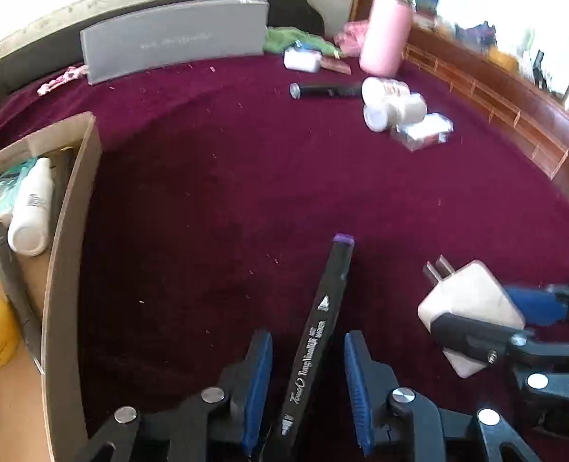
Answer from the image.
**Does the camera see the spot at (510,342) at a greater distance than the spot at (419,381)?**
No

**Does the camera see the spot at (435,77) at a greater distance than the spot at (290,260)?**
Yes

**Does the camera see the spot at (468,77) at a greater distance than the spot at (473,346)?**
Yes

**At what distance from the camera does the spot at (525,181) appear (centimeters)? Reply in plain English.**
From the lens, the spot at (525,181) is about 26.2 centimetres away.

